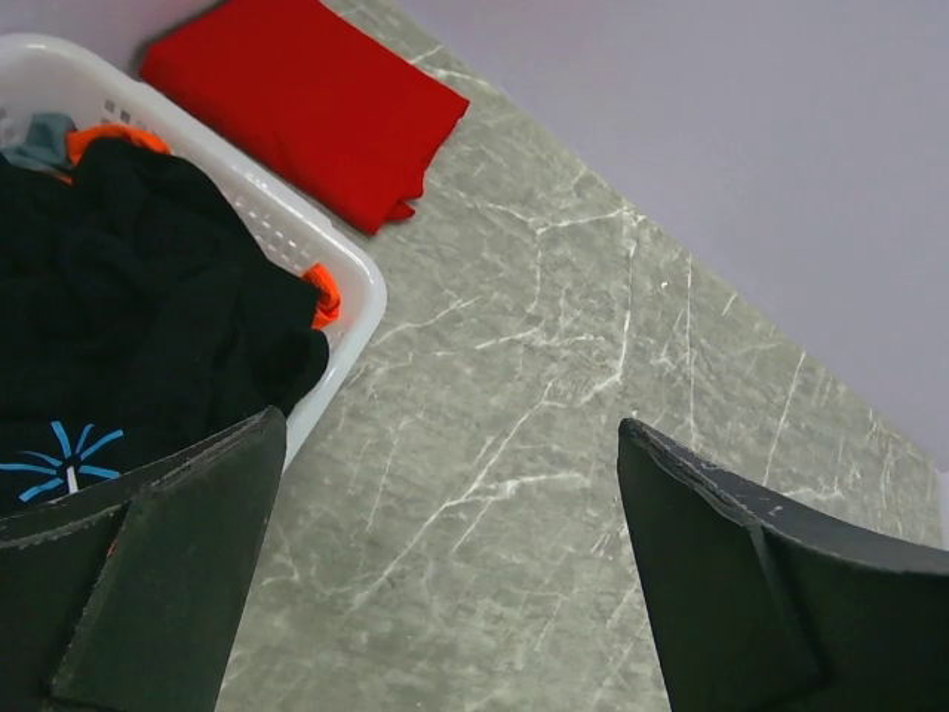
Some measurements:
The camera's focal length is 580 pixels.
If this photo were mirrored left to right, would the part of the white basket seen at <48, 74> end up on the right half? yes
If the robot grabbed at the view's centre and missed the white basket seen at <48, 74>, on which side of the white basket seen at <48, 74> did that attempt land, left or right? right
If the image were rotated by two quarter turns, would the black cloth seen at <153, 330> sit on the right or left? right
